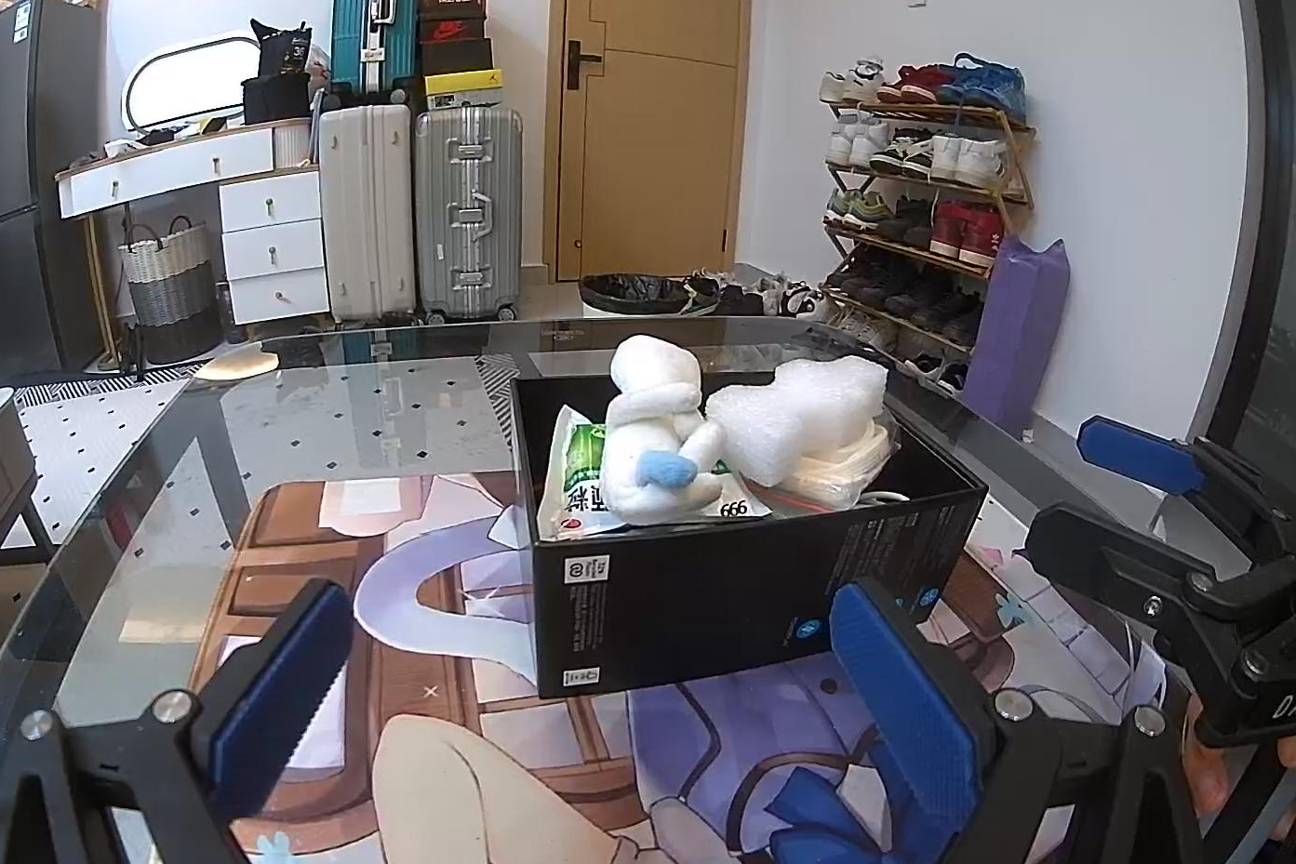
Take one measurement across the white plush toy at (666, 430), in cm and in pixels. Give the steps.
True size ≈ 4.0 cm
Endpoints: (606, 428), (722, 433)
Apparent size = √((722 - 606)² + (433 - 428)²) = 116 px
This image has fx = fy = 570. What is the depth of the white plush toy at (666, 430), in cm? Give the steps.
Depth = focal length × true size / apparent size = 570 × 4.0 / 116 = 19.7 cm
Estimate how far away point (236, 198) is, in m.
1.459
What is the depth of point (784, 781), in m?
0.155
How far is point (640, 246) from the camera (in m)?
2.529
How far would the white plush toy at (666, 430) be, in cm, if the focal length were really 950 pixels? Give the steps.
Depth = focal length × true size / apparent size = 950 × 4.0 / 116 = 32.8 cm
